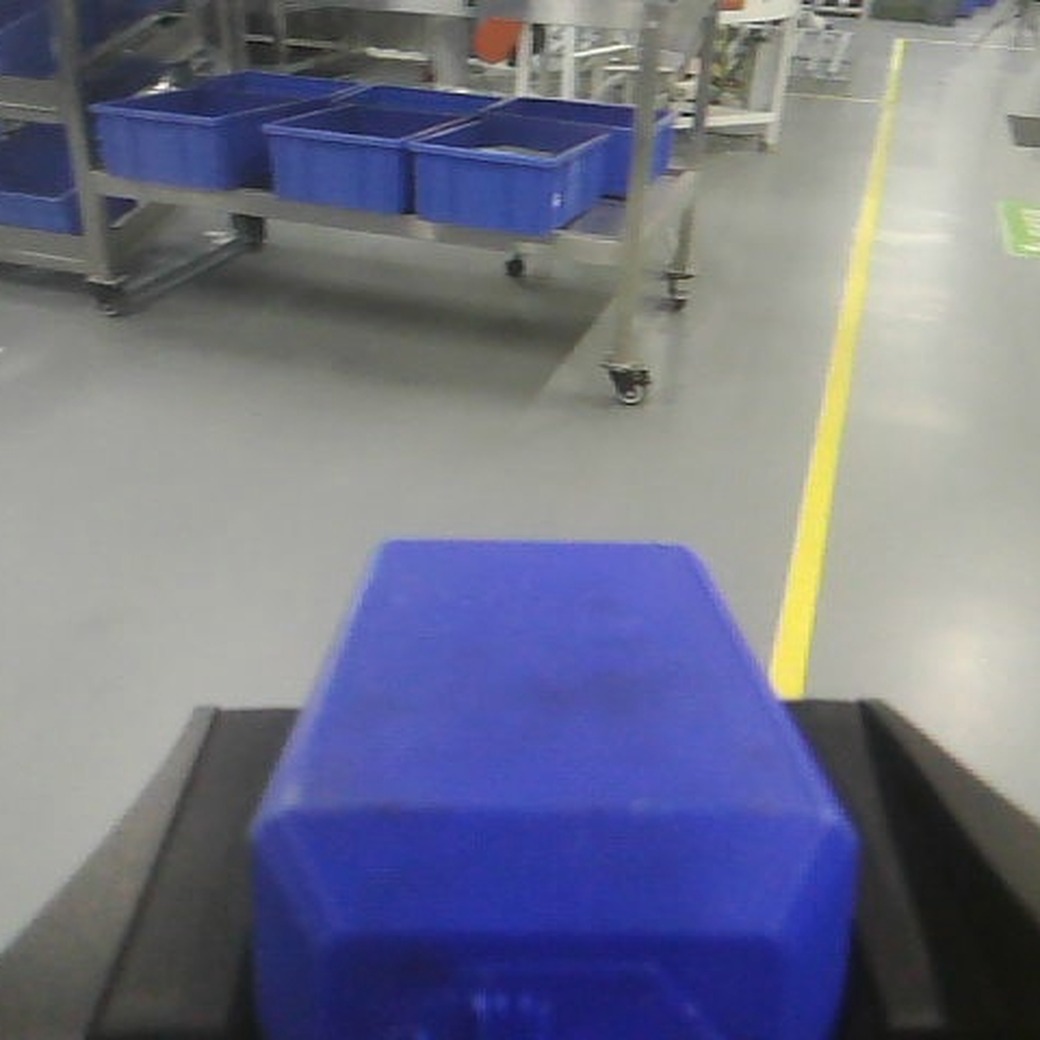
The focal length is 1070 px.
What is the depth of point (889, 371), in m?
2.691
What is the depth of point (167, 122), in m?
2.483
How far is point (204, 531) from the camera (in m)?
1.965
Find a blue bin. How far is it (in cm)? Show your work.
Location: (551, 817)
Edge pixels: (267, 790), (830, 790)
Span in pixels = 830 - 267 = 563 px
Real span: about 4.0 cm
Depth = focal length * real span / span in pixels = 1070 * 4.0 / 563 = 7.6 cm
